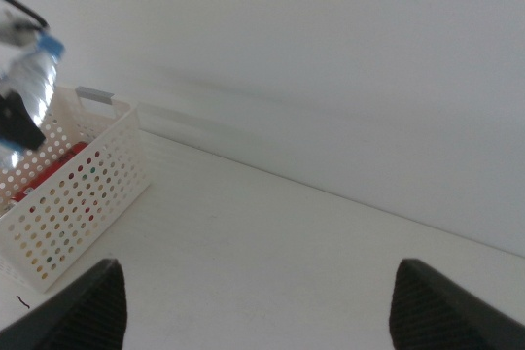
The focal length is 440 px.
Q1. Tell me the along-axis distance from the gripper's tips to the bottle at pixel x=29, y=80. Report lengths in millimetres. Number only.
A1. 380

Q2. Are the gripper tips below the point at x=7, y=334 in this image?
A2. no

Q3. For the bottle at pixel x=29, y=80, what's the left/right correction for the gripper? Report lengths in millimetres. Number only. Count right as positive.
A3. -230

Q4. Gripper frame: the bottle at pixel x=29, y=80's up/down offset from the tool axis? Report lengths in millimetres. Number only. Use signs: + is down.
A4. -6

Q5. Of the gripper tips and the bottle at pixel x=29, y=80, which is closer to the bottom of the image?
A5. the gripper tips

